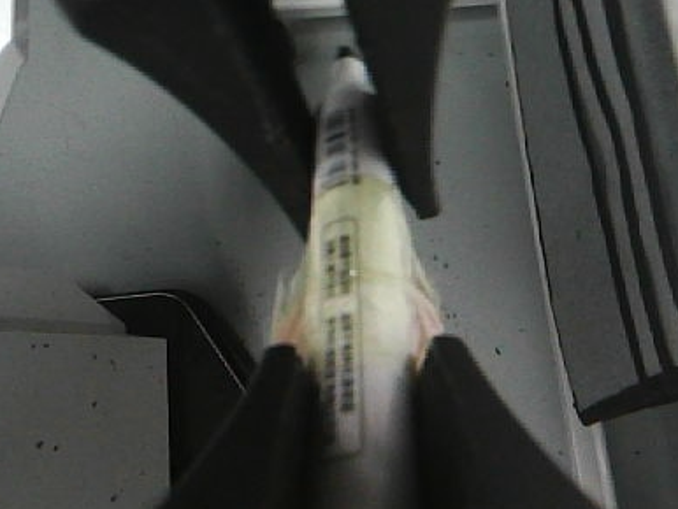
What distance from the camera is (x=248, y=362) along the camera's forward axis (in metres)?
1.07

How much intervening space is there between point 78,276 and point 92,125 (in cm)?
21.8

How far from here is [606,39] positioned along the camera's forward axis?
1.541 ft

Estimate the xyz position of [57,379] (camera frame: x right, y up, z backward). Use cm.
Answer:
(-22.4, -9.9, -70.6)

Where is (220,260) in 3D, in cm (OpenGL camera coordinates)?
(-15.6, -0.8, -114.2)

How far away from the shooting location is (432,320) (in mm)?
130

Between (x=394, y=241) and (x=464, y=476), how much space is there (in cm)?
5.4

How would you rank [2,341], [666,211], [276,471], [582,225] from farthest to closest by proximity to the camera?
[2,341]
[582,225]
[666,211]
[276,471]

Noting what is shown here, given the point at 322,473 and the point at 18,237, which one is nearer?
the point at 322,473

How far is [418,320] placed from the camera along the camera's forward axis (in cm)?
12.5

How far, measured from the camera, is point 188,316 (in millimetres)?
982

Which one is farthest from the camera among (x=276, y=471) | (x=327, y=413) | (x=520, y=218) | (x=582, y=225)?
(x=520, y=218)

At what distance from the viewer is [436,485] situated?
9.1 cm

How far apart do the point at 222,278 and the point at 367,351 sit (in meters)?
1.03

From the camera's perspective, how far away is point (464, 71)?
3.902ft

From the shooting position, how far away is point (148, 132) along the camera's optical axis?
1.20 metres

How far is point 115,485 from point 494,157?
648 millimetres

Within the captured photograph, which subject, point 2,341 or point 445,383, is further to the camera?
point 2,341

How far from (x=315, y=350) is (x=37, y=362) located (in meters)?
0.62

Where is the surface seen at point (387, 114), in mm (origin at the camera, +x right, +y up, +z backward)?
(8, 23, -141)

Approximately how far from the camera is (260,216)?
115.7 centimetres

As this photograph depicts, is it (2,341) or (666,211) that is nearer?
(666,211)

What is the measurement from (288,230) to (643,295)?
2.390 ft
